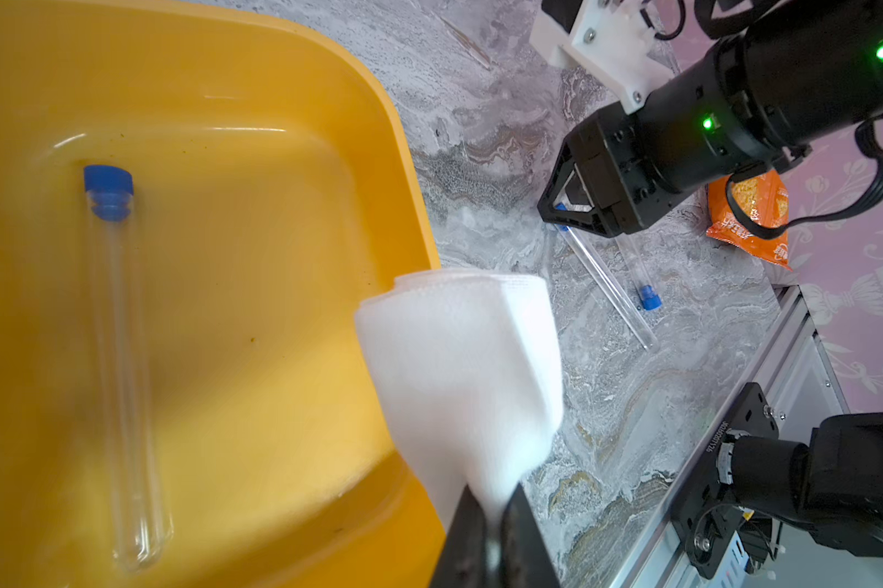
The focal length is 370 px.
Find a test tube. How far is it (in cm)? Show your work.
Location: (140, 526)
Edges: (104, 165), (143, 567)
Span in the image = √((143 - 104)² + (567 - 165)²) = 404 px
True span ≈ 16.2 cm
Distance = focal length · true span / span in the image = 370 · 16.2 / 404 = 14.8 cm
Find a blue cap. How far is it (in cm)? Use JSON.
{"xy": [107, 180], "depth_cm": 16.2}
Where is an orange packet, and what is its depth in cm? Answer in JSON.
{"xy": [760, 194], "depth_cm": 41.9}
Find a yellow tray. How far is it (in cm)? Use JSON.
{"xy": [246, 120], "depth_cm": 20.0}
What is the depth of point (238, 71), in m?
0.175
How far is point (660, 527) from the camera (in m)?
0.322
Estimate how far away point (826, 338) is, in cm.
55.5
